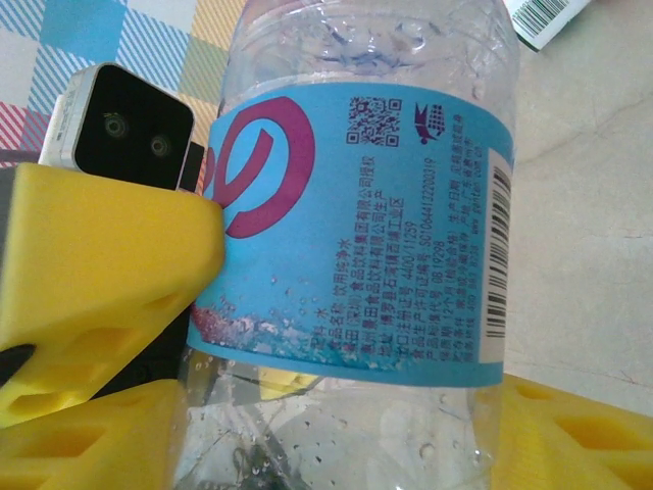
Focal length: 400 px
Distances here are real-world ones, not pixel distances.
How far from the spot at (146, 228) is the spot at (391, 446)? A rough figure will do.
6 cm
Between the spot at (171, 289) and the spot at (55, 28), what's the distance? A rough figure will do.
62 cm
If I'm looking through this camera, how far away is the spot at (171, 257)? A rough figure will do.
7 cm
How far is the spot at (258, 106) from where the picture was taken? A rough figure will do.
8 cm
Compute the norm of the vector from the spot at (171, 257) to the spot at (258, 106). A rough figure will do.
3 cm
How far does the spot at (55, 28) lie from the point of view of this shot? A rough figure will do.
52 cm
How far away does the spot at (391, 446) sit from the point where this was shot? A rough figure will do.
6 cm
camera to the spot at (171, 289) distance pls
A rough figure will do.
7 cm
